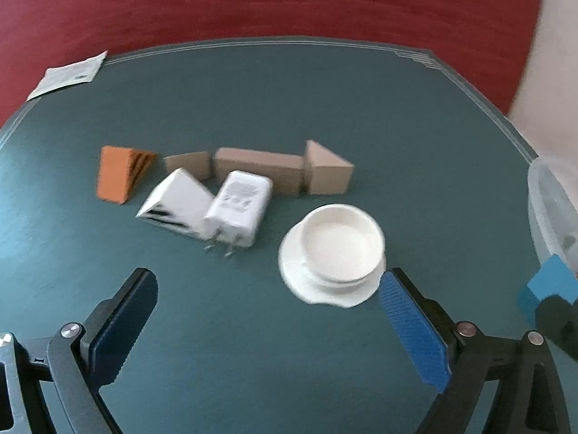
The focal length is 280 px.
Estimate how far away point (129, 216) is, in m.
0.191
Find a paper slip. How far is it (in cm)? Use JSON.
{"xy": [82, 71], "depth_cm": 37.0}
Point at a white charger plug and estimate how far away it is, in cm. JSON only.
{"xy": [232, 219], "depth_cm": 16.6}
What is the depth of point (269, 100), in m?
0.302
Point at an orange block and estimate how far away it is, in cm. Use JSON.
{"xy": [123, 166], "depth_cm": 19.5}
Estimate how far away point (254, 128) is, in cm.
26.6
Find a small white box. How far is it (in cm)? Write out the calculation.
Pixel: (178, 203)
Endpoints: (170, 229), (190, 174)
Size in pixels = sqrt((190 - 170)^2 + (229 - 174)^2) = 59 px
Real size: about 4.0 cm
Distance from the camera = focal length * real size / size in pixels = 280 * 4.0 / 59 = 19.0 cm
